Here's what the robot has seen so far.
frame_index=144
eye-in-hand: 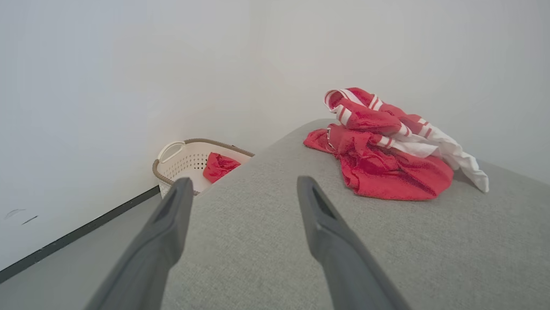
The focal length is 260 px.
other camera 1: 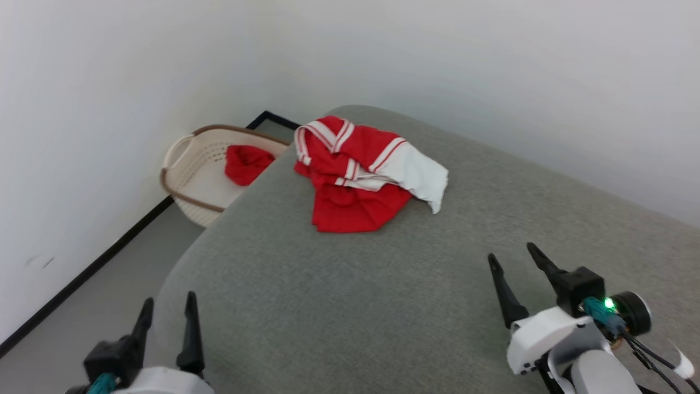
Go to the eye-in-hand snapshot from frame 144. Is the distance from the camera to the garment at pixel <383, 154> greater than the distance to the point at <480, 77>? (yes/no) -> No.
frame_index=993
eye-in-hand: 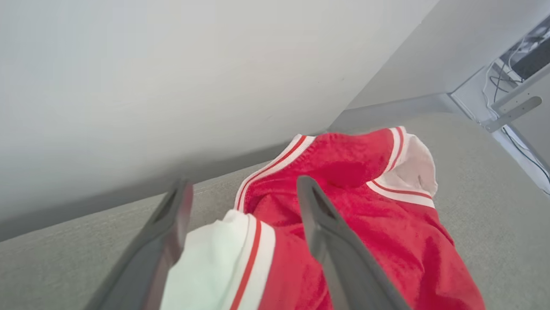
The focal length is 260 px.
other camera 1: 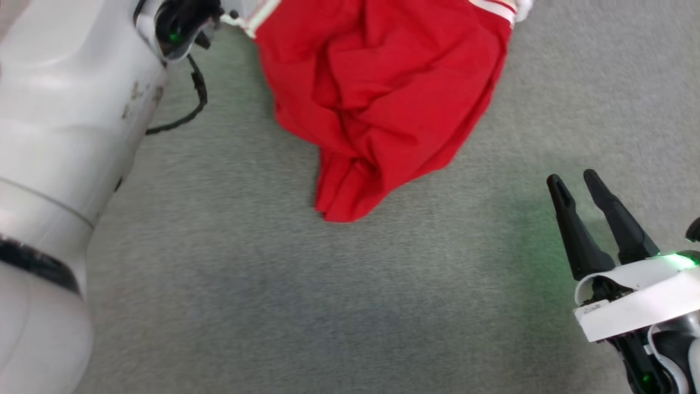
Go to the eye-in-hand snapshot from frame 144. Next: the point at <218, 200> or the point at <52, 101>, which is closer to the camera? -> The point at <218, 200>.
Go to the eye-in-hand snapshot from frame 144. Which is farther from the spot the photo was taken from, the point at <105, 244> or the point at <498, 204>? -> The point at <105, 244>.
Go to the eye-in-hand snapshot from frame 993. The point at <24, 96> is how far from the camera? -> ~20.8 centimeters.
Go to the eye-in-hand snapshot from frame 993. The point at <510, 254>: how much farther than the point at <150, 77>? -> ~13.9 centimeters.
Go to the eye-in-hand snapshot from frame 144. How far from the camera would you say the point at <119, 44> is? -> ~52.6 centimeters.
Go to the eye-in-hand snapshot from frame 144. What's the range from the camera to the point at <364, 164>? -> ~37.0 centimeters.
